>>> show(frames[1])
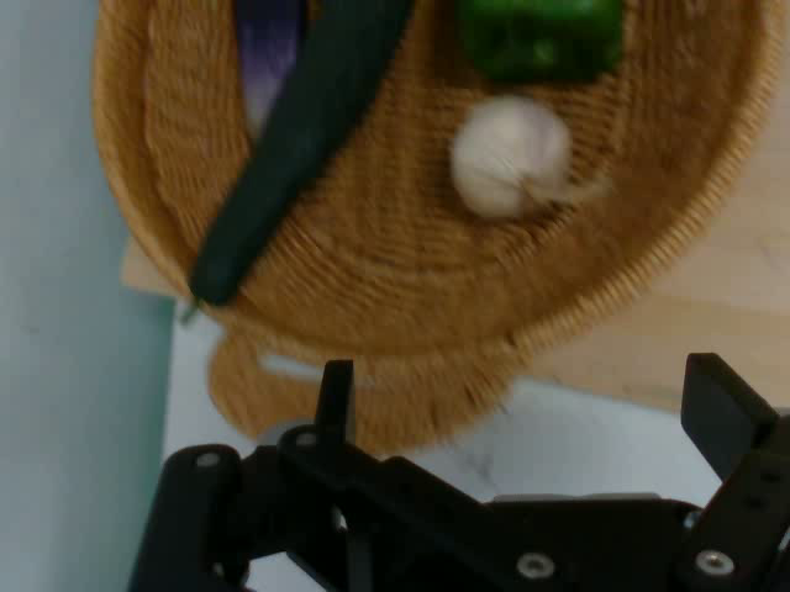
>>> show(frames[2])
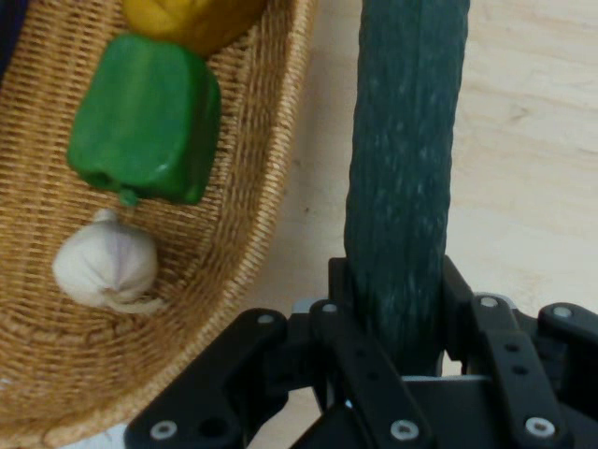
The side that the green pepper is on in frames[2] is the left.
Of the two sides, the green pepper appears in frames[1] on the right.
